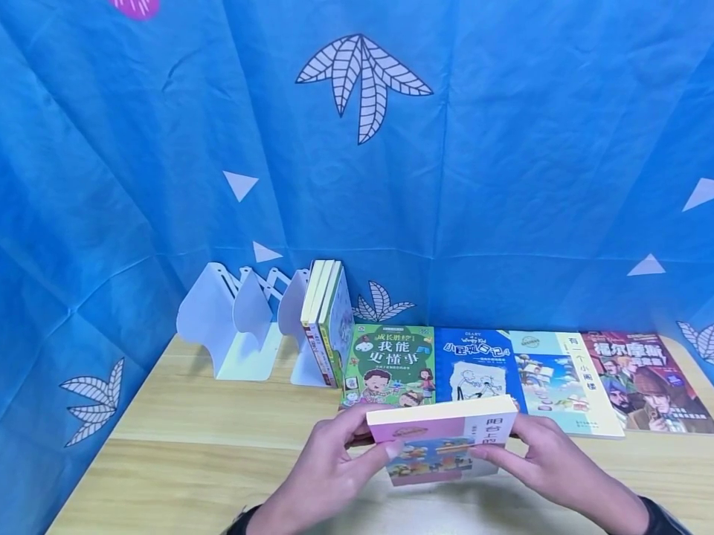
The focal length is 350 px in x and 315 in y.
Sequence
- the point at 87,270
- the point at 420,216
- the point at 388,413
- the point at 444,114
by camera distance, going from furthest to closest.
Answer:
the point at 87,270 > the point at 420,216 > the point at 444,114 > the point at 388,413

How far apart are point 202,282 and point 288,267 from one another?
0.482 ft

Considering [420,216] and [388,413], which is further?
[420,216]

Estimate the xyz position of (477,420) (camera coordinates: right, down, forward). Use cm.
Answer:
(11.1, 15.6, 31.6)

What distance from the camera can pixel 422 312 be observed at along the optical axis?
68.1 centimetres

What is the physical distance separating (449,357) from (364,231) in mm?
305

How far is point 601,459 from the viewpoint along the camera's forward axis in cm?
48.2

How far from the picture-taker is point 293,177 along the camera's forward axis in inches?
19.63

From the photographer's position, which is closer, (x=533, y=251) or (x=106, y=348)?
(x=533, y=251)

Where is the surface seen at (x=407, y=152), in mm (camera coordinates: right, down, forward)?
(64, -161, 439)

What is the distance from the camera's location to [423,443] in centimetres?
35.6

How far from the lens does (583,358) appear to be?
1.995 feet

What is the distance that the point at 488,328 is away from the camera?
679 mm

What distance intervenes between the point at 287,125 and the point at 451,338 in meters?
0.50

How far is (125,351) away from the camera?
0.64 meters

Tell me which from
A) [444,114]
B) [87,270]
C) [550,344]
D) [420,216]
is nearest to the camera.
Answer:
[444,114]

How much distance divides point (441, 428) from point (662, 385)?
49.9 centimetres

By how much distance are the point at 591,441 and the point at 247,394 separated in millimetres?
565

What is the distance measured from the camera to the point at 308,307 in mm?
514

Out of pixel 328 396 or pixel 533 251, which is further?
pixel 328 396

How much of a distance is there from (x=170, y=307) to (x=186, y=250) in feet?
0.54

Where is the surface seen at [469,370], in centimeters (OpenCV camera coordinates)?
(20.0, 20.3, 61.5)

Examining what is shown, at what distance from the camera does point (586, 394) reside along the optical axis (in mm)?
560
